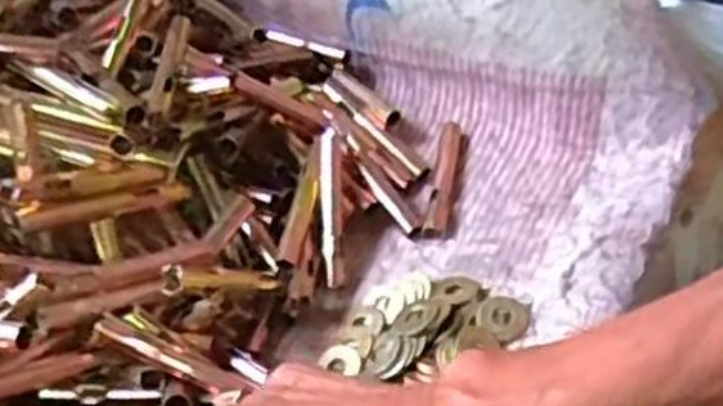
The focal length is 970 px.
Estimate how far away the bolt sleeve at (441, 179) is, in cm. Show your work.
Edge pixels: (456, 123), (434, 238)
True span ≈ 6.5 cm
Apparent span = sqrt((456 - 434)^2 + (238 - 123)^2) = 117 px
Depth = focal length * true span / apparent span = 970 * 6.5 / 117 = 53.9 cm
